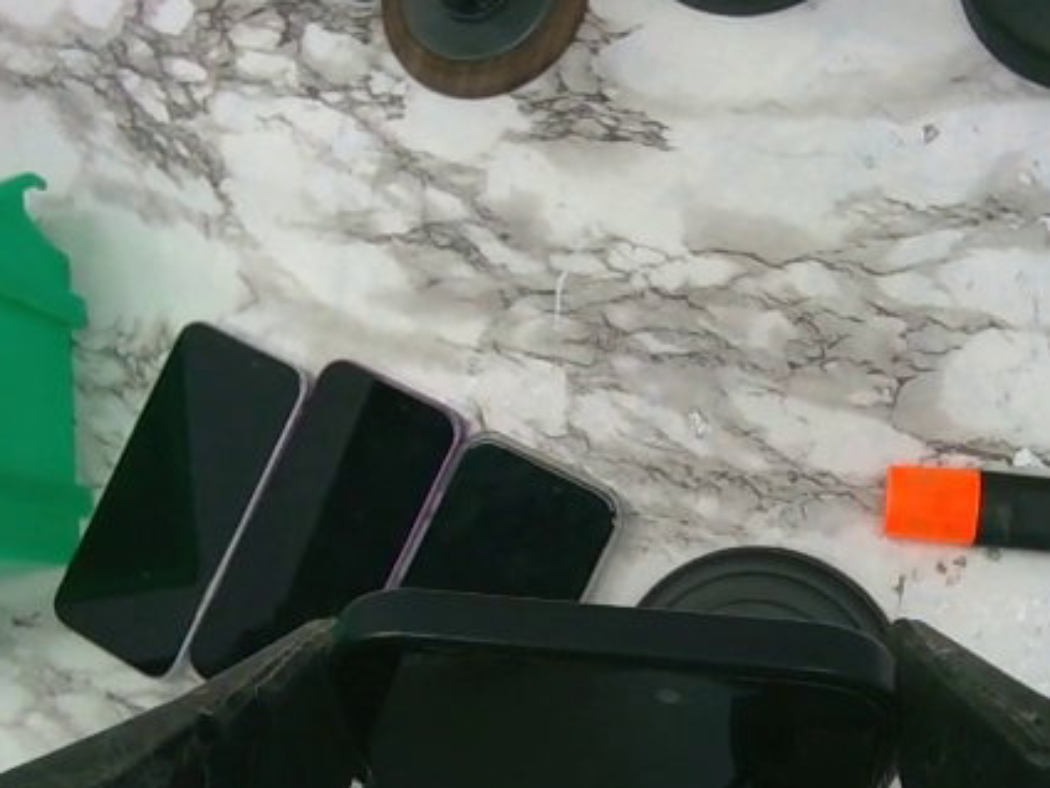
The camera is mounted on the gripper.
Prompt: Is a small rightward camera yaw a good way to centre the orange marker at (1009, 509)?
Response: yes

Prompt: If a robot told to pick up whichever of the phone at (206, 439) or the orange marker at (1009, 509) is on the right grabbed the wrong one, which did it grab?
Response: the phone

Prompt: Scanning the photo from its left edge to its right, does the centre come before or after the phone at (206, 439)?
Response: after

